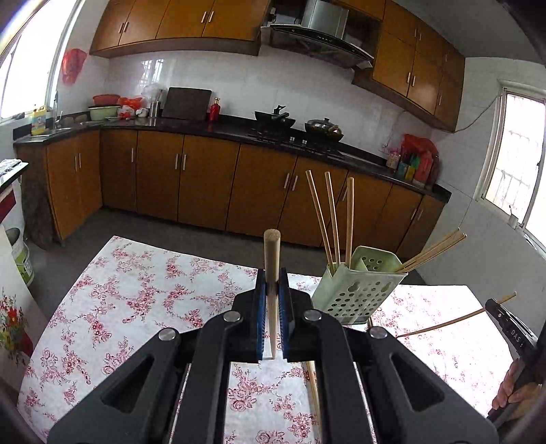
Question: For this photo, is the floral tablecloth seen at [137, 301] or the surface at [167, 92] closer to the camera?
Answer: the floral tablecloth seen at [137, 301]

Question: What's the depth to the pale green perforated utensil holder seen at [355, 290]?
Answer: 0.30 metres

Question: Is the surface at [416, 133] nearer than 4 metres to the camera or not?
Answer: yes

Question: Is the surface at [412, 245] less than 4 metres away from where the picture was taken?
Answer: yes

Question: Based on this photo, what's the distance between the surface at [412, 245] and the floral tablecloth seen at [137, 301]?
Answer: 2.14 metres

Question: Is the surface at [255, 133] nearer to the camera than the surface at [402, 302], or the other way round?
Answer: the surface at [402, 302]

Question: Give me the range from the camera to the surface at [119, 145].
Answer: 1.16 metres

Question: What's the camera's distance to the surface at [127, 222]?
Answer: 1.37 metres

